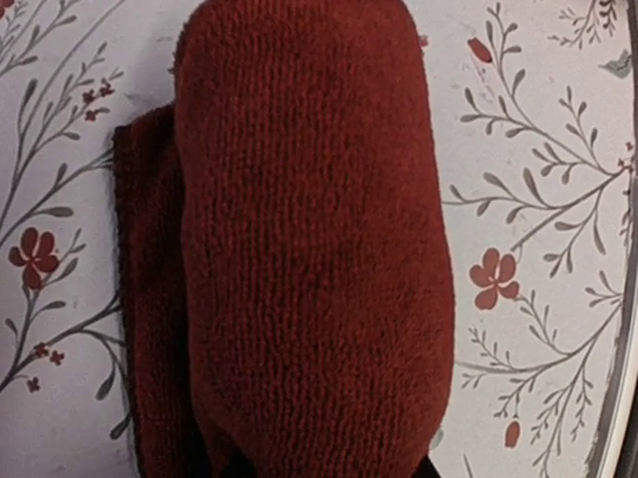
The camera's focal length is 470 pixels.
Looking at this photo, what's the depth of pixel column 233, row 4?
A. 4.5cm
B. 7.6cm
B. 7.6cm
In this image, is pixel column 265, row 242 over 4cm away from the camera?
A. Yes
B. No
A. Yes
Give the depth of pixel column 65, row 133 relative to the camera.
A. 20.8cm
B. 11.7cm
B. 11.7cm
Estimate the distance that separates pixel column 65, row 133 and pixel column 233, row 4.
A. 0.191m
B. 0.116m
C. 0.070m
C. 0.070m
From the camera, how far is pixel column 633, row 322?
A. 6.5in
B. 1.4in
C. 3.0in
A. 6.5in
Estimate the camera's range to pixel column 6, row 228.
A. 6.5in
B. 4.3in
B. 4.3in
